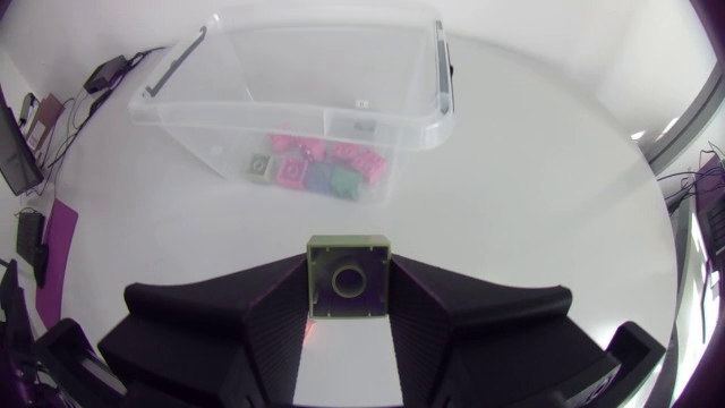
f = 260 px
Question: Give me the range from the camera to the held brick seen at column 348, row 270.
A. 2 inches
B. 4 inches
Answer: B

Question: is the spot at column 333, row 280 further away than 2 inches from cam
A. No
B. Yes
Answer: B

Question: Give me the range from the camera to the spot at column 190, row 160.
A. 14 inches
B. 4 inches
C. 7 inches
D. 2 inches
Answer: A

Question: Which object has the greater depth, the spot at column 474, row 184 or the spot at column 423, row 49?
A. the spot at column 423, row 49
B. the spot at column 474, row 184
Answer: B

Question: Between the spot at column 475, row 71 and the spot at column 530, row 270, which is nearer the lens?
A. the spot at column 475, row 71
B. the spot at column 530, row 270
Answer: B

